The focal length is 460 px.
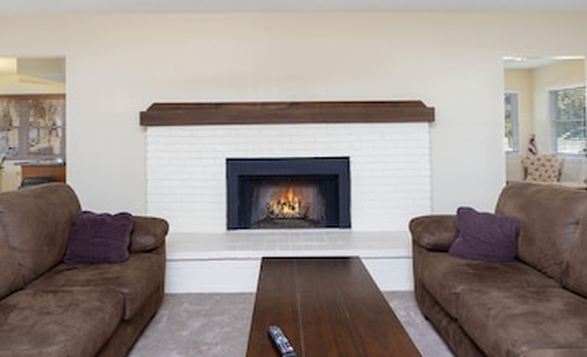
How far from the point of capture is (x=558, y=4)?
4.10 meters

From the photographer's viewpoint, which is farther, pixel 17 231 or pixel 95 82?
pixel 95 82

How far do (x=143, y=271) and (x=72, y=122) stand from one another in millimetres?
2343

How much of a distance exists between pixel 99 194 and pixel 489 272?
3.56 meters

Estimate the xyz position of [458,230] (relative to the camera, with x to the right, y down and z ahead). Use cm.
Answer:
(107, 33, 303)

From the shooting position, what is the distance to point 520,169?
7719 mm

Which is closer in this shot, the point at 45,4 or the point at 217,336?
the point at 217,336

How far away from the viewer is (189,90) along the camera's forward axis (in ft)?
14.5

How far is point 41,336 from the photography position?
1.80 meters

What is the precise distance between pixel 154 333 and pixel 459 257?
1.94 meters

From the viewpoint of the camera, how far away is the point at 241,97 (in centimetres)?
442

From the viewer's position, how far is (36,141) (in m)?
8.88

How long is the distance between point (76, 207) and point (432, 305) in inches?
96.5

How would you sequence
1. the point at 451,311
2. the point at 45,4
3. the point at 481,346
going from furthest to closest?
the point at 45,4 > the point at 451,311 > the point at 481,346

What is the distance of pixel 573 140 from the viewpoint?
7.34 m

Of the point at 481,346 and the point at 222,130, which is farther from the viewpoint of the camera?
the point at 222,130

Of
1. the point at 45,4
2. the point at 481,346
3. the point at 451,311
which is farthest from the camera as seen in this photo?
the point at 45,4

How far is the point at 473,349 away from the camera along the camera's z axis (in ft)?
7.31

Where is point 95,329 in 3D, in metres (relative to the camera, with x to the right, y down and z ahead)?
(-0.85, 0.65, 2.00)

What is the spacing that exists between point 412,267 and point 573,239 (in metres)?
1.34

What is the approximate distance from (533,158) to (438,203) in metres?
3.72

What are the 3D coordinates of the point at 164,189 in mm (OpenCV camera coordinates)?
(-1240, 92, 4402)

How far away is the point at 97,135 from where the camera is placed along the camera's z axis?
443 centimetres
